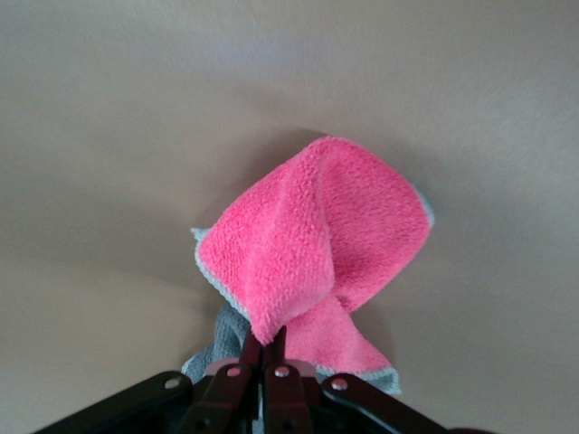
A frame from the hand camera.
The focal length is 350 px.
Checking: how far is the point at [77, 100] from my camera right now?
7 inches.
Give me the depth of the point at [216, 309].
8 inches.
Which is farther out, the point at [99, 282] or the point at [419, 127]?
The point at [99, 282].
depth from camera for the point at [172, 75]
7 inches.
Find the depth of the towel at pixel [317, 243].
6 inches.
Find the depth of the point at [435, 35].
6 inches.
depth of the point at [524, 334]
8 inches.
